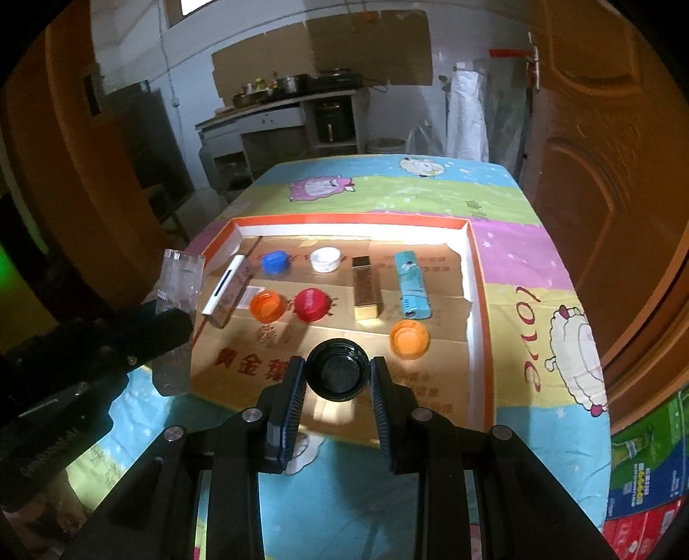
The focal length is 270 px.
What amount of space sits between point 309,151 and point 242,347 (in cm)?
179.1

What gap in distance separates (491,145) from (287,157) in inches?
55.10

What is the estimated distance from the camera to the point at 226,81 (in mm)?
1588

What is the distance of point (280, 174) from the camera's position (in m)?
0.529

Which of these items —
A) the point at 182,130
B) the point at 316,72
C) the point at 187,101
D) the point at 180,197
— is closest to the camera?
the point at 316,72

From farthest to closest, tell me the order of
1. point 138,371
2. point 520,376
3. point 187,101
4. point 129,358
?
point 187,101
point 138,371
point 520,376
point 129,358

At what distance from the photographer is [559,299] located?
20.6 centimetres

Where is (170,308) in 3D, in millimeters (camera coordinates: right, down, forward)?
(-88, 7, 118)

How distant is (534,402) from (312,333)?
0.629ft

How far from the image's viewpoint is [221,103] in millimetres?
1763

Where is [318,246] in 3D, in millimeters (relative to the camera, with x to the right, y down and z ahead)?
(-25, -57, 307)

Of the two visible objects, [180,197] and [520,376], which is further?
[180,197]

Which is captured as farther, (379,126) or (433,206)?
(379,126)

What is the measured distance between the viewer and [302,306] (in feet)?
0.744

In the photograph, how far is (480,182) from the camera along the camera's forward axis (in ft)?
1.290

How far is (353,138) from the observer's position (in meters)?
1.520

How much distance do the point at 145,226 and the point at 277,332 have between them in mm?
264

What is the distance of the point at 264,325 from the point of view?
0.773 feet

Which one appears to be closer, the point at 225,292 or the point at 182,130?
the point at 225,292

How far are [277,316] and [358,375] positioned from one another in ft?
0.450

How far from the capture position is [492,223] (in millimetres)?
305

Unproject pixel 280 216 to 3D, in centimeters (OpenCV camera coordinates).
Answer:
(-7.3, -9.7, 31.3)

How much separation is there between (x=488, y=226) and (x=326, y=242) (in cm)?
21.1
